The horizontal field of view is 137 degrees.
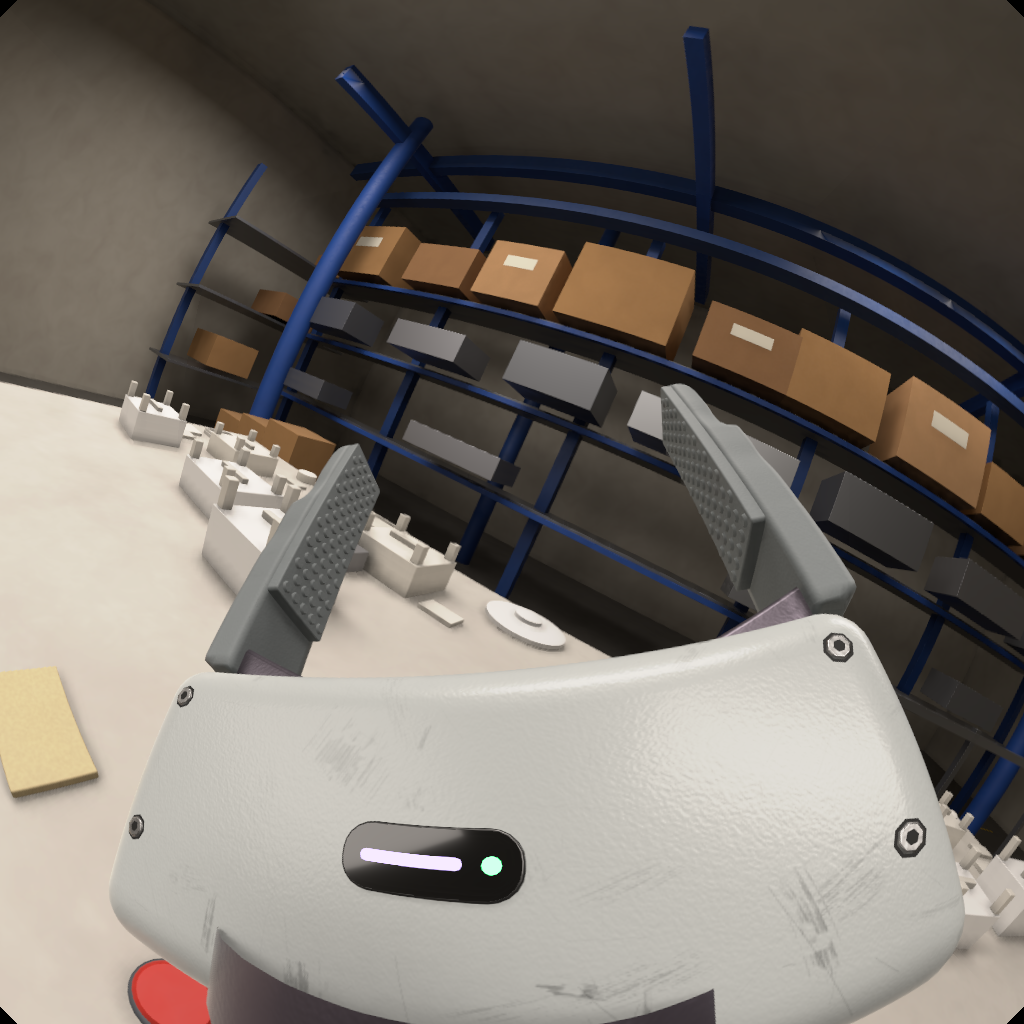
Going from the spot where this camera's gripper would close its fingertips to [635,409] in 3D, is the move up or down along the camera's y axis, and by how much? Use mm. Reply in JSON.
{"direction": "up", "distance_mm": 592}

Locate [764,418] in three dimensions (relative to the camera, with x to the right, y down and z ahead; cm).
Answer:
(187.8, -69.5, 276.2)

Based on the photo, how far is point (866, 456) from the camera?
7.287 feet

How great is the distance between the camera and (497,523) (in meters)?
6.610

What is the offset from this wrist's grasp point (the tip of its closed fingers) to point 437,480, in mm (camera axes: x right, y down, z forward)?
(-1235, -499, 6894)

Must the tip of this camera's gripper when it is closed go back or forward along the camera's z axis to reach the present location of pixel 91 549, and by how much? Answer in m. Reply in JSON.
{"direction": "forward", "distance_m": 0.284}

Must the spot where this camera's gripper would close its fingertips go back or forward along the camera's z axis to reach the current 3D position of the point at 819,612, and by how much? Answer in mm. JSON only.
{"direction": "back", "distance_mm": 86}

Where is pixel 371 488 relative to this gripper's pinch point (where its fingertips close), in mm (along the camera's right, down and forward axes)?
(-50, 16, 7)

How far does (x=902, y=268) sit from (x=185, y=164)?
7584 millimetres

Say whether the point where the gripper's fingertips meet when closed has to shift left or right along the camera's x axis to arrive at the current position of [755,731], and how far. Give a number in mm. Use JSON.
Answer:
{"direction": "right", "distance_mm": 26}

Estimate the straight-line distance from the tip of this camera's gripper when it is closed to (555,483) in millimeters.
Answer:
3141

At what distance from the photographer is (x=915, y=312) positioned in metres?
2.798

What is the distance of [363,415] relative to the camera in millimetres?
7727

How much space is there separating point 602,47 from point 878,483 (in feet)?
13.530

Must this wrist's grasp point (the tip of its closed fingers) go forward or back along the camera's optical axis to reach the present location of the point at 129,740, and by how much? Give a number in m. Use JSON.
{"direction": "forward", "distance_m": 0.097}

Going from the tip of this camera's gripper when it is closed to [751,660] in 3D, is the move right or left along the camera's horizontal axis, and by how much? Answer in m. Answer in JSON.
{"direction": "right", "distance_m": 0.028}

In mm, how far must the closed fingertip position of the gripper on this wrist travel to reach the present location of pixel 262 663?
102

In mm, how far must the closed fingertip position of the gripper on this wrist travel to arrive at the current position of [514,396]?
6734

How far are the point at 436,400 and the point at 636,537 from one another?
4.021m

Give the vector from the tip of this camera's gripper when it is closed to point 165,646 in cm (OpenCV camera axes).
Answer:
(-41.9, 18.7, 23.9)
